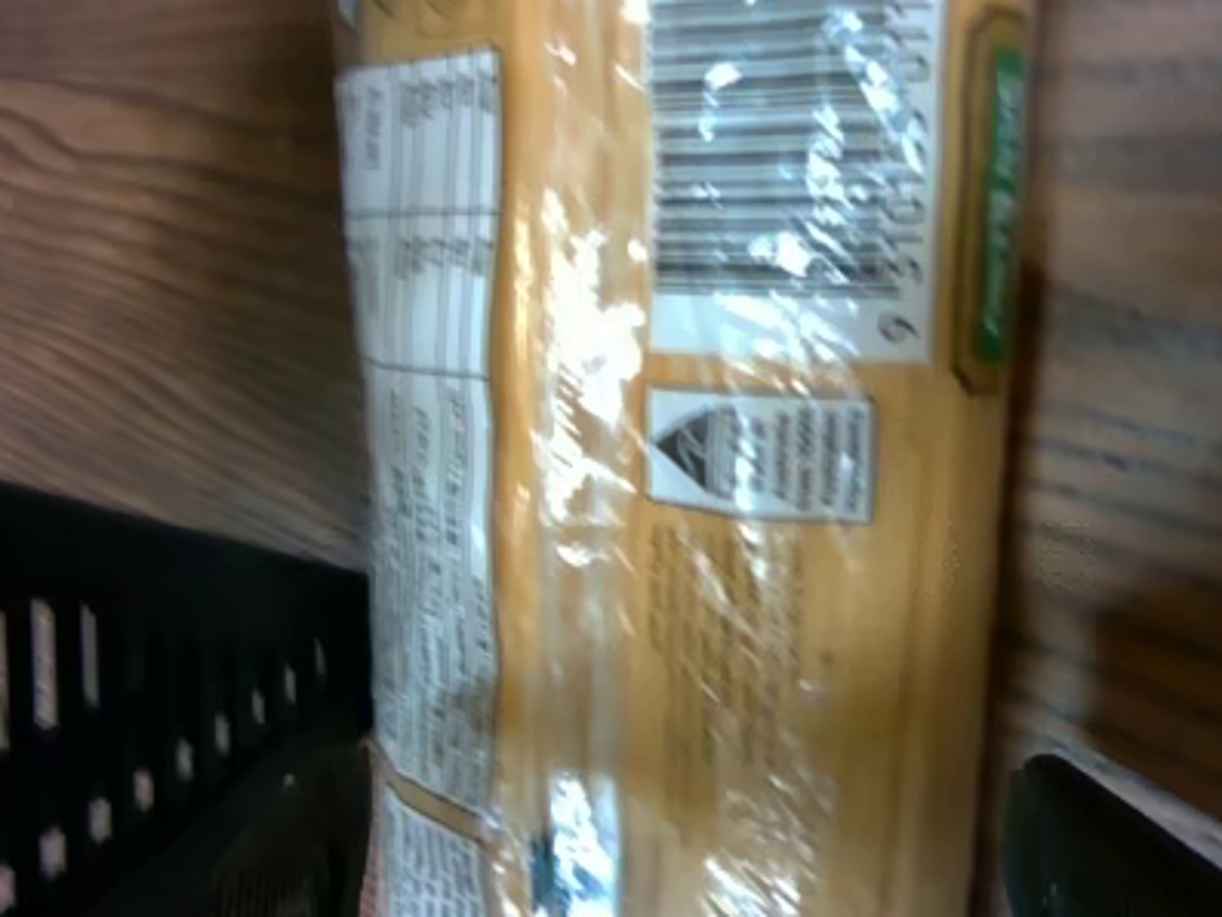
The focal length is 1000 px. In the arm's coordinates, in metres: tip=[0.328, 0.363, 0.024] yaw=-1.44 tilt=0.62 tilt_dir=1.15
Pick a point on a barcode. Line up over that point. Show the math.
Barcode: pixel (795, 35)
Where the gripper would land: (701, 794)
Gap right in the picture ≈ 0.007 m
Gap up in the picture ≈ 0.071 m
Picture right, in the arm's axes = (cos(yaw), sin(yaw)) = (cos(-1.44), sin(-1.44)) = (0.130, -0.991)
Picture up, in the arm's axes = (-sin(yaw), cos(yaw)) = (0.991, 0.130)
Move = gap right × picture right + gap up × picture up = 0.007 × (0.130, -0.991) + 0.071 × (0.991, 0.130) = (0.071, 0.002) m
Target = tip + move = (0.328, 0.363) + (0.071, 0.002) = (0.399, 0.365) m
Length of the move = √(0.071² + 0.002²) = 0.071 m
Lined up before moving (within 0.02 m)? 0.071 ≥ 0.02, so no
